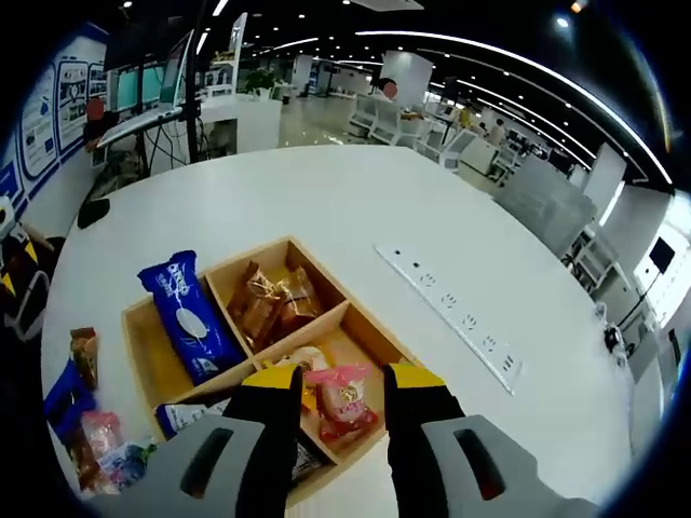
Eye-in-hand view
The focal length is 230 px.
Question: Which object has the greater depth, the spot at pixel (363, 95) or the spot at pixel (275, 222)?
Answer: The spot at pixel (363, 95) is the farther one.

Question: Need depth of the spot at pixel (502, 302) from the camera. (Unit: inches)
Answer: Roughly 11.8 in.

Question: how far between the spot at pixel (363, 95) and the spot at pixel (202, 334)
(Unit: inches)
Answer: approx 126.9 in

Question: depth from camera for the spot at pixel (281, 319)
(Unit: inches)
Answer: Its depth is about 7.6 in.

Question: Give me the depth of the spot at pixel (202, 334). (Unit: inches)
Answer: The spot at pixel (202, 334) sits about 5.5 in away.

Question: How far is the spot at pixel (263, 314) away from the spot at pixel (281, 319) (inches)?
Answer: Estimated: 0.8 in.

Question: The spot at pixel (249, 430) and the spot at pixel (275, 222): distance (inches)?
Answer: About 12.2 in.

